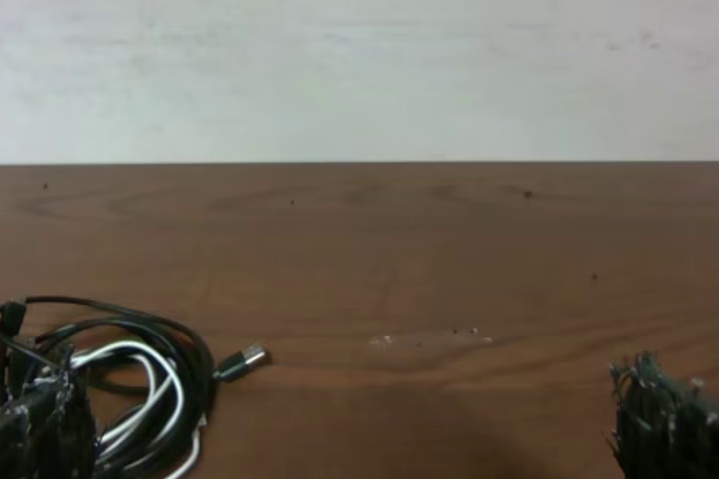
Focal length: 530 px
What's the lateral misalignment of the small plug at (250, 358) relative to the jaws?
6.1 cm left
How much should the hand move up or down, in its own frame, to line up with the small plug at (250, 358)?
13.5 cm down
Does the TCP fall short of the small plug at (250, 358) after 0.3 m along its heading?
no
